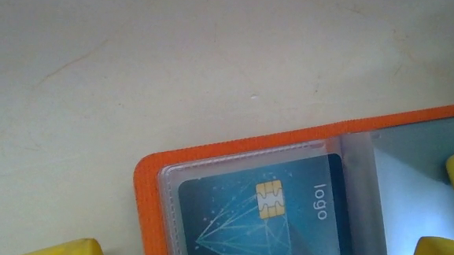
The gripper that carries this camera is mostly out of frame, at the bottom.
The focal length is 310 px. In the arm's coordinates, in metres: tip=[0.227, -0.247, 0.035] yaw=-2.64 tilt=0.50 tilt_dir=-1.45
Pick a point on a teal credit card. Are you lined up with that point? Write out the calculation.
Teal credit card: pixel (266, 229)
Going straight down, the gripper lands at: (252, 244)
Gap right in the image ≈ 0.005 m
Gap up in the image ≈ 0.004 m
Image right, in the arm's axes = (cos(yaw), sin(yaw)) = (cos(-2.64), sin(-2.64)) = (-0.877, -0.481)
Image up, in the arm's axes = (-sin(yaw), cos(yaw)) = (0.481, -0.877)
Move = gap right × image right + gap up × image up = 0.005 × (-0.877, -0.481) + 0.004 × (0.481, -0.877) = (-0.002, -0.006) m
New position = tip + move = (0.227, -0.247) + (-0.002, -0.006) = (0.225, -0.253) m
Length of the move = √((-0.002)² + (-0.006)²) = 0.006 m
Lined up (within 0.02 m)? 0.006 < 0.02, so yes
